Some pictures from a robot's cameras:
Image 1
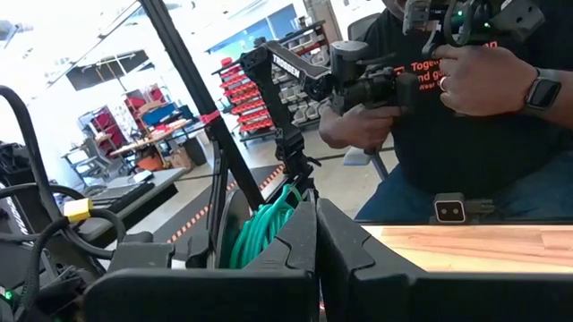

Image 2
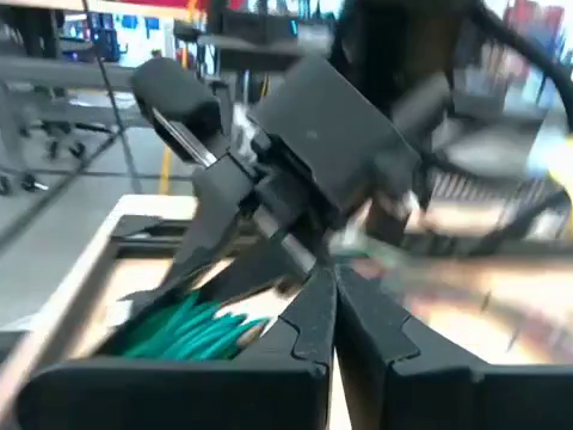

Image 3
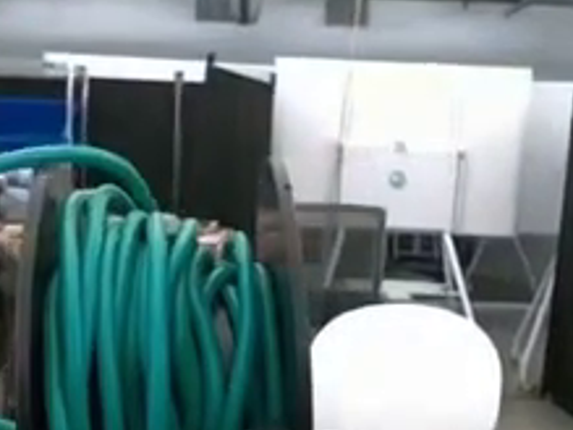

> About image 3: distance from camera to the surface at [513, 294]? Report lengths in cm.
508.0 cm, roughly.
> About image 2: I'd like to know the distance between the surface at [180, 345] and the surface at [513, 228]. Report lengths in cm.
The distance is about 52.9 cm.
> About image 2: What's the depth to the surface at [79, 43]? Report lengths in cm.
Approximately 220.7 cm.
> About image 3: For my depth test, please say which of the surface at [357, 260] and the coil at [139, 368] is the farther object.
The surface at [357, 260] is more distant.
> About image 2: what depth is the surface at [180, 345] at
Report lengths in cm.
Roughly 14.2 cm from the viewpoint.
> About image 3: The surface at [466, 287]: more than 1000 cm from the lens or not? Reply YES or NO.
NO
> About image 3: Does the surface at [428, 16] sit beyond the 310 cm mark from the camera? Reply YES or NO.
YES
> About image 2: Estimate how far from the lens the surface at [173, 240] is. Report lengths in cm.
Somewhere near 52.5 cm.
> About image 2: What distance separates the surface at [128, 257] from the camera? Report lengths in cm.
It's roughly 50.2 cm from the lens.
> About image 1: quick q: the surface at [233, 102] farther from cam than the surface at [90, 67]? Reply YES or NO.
NO
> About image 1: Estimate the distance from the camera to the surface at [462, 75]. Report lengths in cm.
The camera is 40.2 cm from the surface at [462, 75].
